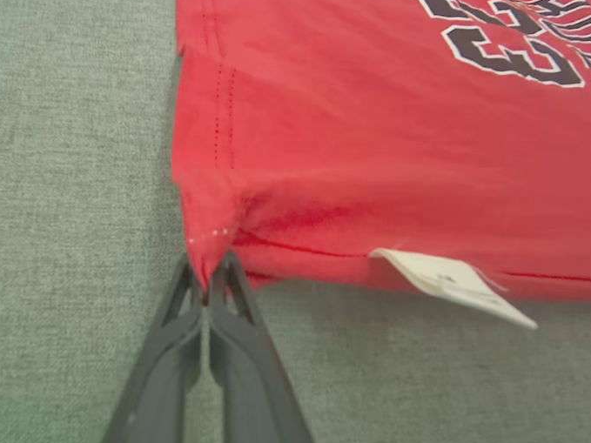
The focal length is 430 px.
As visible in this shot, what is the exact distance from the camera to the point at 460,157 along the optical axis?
202 mm

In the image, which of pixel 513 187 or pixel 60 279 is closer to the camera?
pixel 60 279

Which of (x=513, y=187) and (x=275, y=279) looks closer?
(x=275, y=279)

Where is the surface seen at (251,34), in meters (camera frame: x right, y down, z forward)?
(-0.021, -0.091, 0.211)

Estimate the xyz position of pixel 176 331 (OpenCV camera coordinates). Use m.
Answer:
(-0.023, 0.021, 0.077)

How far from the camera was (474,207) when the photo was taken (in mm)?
185

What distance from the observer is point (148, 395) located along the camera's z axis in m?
0.06

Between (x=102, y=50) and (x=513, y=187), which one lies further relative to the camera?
(x=513, y=187)

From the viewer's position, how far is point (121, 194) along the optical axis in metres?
0.13

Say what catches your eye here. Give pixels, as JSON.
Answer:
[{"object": "white label", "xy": [453, 284]}]

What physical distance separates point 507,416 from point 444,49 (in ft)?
0.63

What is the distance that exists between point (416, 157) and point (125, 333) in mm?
139

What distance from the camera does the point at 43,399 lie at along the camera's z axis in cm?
9.6

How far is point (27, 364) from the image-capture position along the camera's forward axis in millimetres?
98

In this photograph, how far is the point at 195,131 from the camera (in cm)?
15.5

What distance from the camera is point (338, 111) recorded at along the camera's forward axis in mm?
194

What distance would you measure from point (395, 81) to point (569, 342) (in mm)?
133

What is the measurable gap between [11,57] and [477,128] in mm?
207
